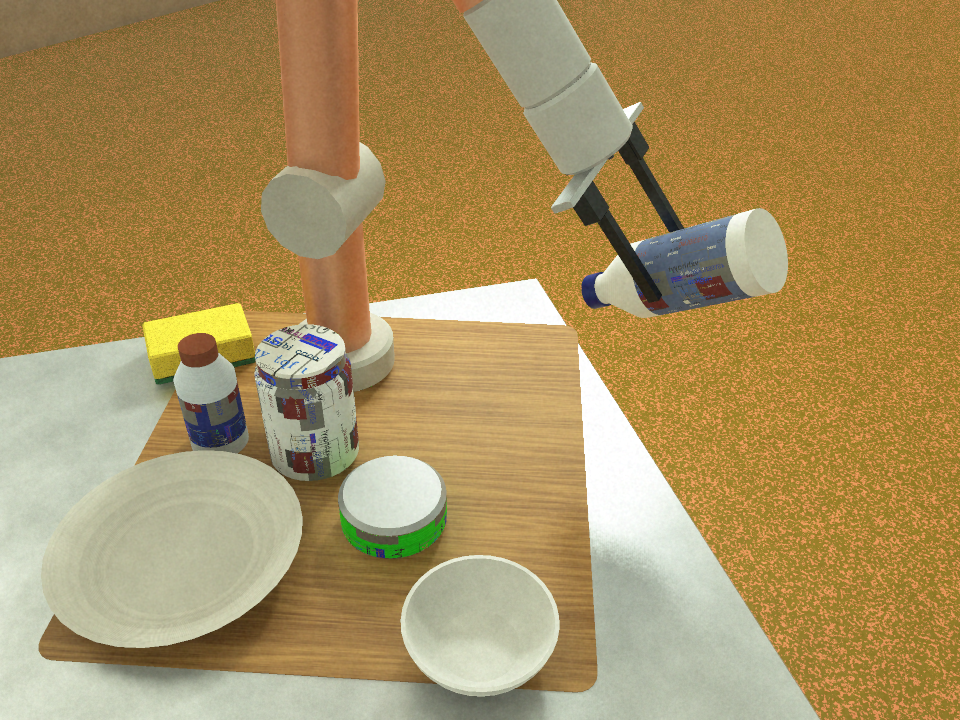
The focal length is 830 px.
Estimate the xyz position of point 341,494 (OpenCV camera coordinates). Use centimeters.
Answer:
(-10.8, 10.5, 64.9)

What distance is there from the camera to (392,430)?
75.7cm

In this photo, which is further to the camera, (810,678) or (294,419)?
(810,678)

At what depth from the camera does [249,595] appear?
1.948 ft

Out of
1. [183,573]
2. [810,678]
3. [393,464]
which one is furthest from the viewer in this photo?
[810,678]

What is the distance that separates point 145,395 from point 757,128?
2572mm

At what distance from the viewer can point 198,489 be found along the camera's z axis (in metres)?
0.685

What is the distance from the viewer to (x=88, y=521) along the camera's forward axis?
646 millimetres

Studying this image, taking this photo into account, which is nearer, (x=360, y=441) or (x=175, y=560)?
(x=175, y=560)

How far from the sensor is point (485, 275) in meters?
2.091

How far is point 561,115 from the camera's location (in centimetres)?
57.5

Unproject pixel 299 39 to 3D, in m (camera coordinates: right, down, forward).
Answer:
(-0.132, -0.235, 0.609)

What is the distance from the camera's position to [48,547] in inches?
24.27

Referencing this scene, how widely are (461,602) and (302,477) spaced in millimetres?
182

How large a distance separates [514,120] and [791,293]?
125.6cm

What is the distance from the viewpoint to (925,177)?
257.6cm

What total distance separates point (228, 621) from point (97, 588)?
115 mm
